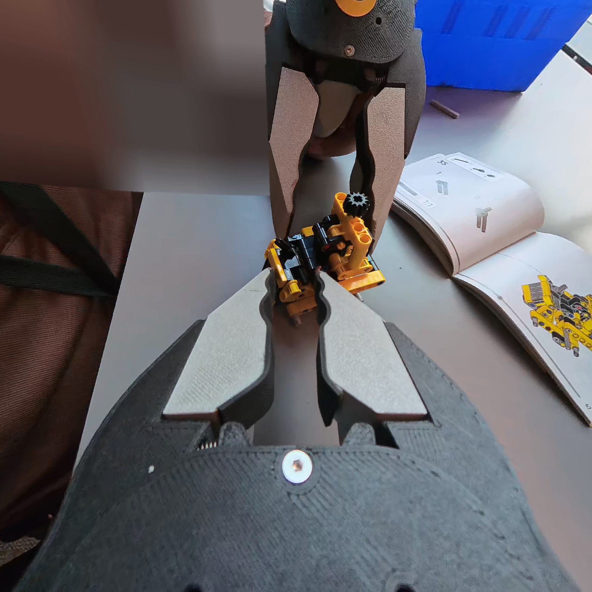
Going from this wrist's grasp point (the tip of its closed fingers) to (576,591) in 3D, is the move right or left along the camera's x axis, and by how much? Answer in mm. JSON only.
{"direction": "right", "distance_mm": 46}

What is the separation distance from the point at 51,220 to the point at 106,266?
1.63 inches

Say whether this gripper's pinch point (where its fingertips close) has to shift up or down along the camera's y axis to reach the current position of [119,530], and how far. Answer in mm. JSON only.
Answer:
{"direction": "down", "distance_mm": 53}

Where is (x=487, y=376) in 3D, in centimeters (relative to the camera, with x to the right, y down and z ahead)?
(12.4, 5.3, 16.2)

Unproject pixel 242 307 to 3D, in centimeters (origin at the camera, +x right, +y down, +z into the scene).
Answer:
(-2.2, 0.5, 10.2)

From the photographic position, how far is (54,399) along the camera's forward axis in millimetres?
165

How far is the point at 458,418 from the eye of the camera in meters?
0.063

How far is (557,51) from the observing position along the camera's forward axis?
28.1 cm

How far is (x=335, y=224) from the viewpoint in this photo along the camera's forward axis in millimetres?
148

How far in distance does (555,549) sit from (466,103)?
0.421 metres

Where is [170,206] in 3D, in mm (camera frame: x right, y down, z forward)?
(-112, -80, 221)

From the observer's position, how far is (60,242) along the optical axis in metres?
0.173

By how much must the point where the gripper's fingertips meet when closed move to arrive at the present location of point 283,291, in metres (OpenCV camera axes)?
(-0.007, 0.011, -0.001)

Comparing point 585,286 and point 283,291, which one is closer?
point 283,291

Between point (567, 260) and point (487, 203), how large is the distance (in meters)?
0.072

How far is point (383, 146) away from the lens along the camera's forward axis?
0.154m

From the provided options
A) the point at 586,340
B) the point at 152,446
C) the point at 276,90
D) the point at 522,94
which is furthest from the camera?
the point at 522,94

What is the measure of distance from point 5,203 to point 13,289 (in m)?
0.057

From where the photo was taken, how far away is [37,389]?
6.06 inches

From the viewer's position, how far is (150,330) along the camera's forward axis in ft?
0.556

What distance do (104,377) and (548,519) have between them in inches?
10.28

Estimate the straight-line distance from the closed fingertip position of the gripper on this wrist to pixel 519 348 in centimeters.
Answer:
16.3

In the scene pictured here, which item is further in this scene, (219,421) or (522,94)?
(522,94)

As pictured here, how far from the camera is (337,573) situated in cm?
3.8

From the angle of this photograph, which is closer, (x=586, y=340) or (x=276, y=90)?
(x=276, y=90)

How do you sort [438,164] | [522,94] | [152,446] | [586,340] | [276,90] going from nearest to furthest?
[152,446], [276,90], [586,340], [438,164], [522,94]

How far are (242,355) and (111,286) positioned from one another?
0.559 ft
